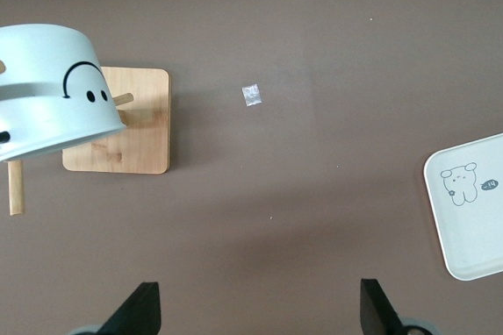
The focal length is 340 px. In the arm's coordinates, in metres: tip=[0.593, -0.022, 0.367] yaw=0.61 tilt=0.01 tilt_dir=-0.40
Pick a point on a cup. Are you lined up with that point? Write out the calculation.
Cup: at (48, 90)
Where the gripper would land: (276, 176)
Error right in the picture ≈ -0.157 m
Error up in the picture ≈ 0.106 m
Picture right, in the arm's axes = (cos(yaw), sin(yaw)) = (cos(0.61), sin(0.61)) = (0.820, 0.573)
Picture up, in the arm's axes = (-sin(yaw), cos(yaw)) = (-0.573, 0.820)
Move = error right × picture right + error up × picture up = -0.157 × (0.820, 0.573) + 0.106 × (-0.573, 0.820) = (-0.189, -0.003) m
Target = tip + move = (0.593, -0.022) + (-0.189, -0.003) = (0.404, -0.025) m
Length of the move = √((-0.189)² + (-0.003)²) = 0.189 m
Lined up (within 0.02 m)? 0.189 ≥ 0.02, so no
